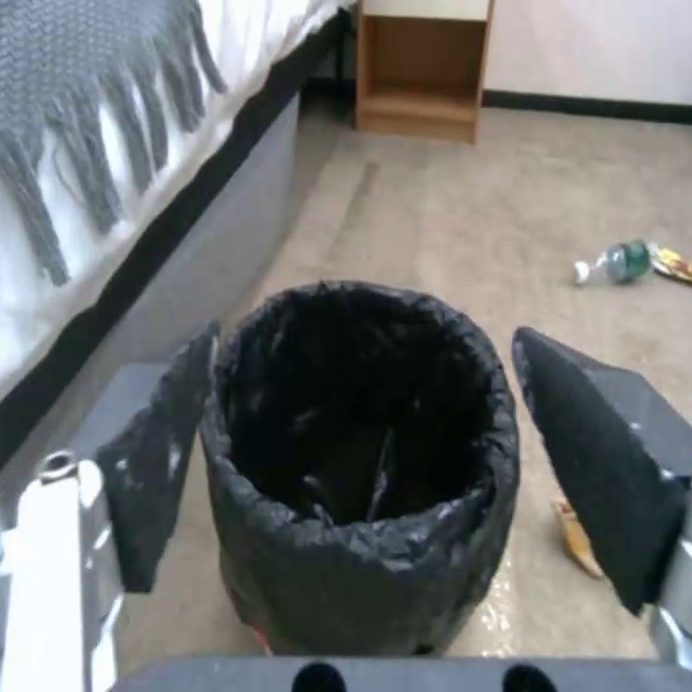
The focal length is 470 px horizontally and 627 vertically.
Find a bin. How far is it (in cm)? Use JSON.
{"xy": [358, 452], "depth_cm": 55.4}
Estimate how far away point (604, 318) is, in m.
0.913
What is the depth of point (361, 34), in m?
1.439
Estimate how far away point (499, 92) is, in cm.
169.6
